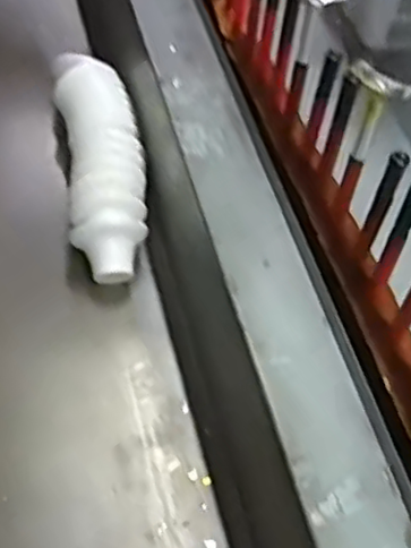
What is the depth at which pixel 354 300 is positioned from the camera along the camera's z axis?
71.8 centimetres

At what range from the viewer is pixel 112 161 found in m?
0.98

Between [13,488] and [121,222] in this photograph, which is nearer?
[13,488]

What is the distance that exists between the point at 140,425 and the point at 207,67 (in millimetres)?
479

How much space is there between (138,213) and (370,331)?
1.269 feet

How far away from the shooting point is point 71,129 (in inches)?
40.64

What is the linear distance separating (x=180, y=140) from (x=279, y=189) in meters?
0.13

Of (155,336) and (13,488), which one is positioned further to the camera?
(155,336)

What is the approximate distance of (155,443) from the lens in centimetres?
81.5

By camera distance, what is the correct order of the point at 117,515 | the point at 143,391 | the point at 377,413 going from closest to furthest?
the point at 377,413
the point at 117,515
the point at 143,391

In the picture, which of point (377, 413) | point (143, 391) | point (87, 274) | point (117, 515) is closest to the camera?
point (377, 413)

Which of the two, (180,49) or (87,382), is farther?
(180,49)

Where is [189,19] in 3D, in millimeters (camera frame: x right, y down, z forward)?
(-22, -351, 1079)

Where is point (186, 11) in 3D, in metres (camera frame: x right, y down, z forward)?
(-0.028, -0.366, 1.091)

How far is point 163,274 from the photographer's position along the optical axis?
3.073ft

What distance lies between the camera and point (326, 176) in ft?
2.65

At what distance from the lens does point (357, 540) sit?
583 millimetres

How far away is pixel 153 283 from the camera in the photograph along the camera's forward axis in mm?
953

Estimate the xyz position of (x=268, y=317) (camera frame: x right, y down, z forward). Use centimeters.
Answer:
(6.3, 4.4, 72.6)

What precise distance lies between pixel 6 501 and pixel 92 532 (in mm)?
100

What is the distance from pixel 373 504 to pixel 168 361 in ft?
1.14

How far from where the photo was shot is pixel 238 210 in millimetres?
821
